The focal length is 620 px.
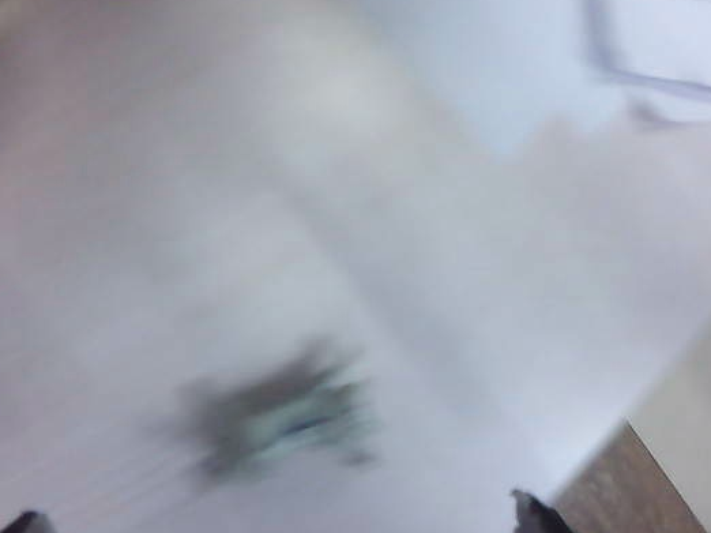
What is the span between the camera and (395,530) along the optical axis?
0.216m

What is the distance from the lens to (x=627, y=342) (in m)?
0.256

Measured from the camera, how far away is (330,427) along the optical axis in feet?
0.699

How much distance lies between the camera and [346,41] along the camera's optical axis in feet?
0.770

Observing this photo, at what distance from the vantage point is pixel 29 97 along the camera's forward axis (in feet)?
0.646

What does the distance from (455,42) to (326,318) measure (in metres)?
0.123

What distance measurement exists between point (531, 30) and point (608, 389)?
150mm

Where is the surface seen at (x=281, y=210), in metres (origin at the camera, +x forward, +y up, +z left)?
(0.218, 0.020, 0.026)

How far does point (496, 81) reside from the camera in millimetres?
253

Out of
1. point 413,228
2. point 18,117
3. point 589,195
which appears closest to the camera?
point 18,117

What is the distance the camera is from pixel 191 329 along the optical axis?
0.203 m

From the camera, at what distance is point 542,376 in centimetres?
24.2

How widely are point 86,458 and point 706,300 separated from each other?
25.2 cm

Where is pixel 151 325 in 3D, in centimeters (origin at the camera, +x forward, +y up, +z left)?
(20.0, -1.9, 6.6)

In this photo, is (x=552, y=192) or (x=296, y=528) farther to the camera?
(x=552, y=192)

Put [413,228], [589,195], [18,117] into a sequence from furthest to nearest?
1. [589,195]
2. [413,228]
3. [18,117]

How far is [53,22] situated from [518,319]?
19.5 cm

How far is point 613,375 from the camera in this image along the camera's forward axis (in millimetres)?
252

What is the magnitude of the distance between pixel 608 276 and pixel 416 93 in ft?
0.356

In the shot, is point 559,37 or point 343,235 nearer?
point 343,235

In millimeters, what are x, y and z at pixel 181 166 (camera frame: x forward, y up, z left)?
(209, 34, 59)

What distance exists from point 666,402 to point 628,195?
3.326 feet

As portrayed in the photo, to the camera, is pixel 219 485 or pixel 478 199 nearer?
pixel 219 485
